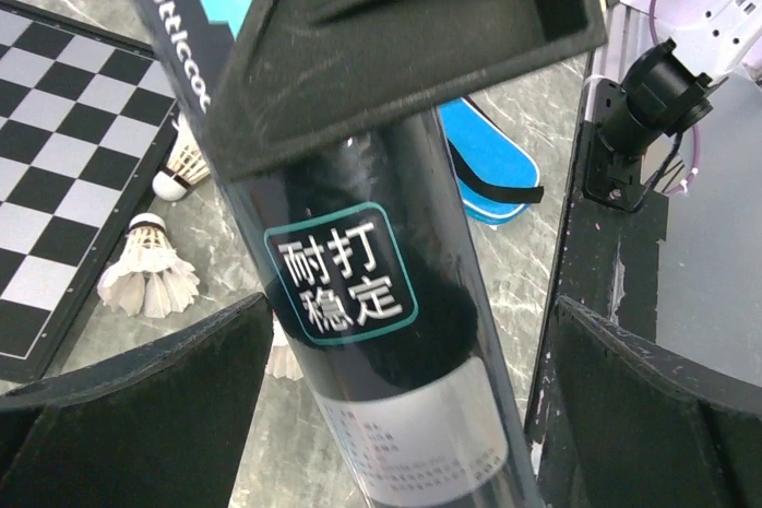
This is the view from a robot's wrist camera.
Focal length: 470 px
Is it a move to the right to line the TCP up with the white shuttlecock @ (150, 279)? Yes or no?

no

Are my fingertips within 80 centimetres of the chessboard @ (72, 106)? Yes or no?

yes

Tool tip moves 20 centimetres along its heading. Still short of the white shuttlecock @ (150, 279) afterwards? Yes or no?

no

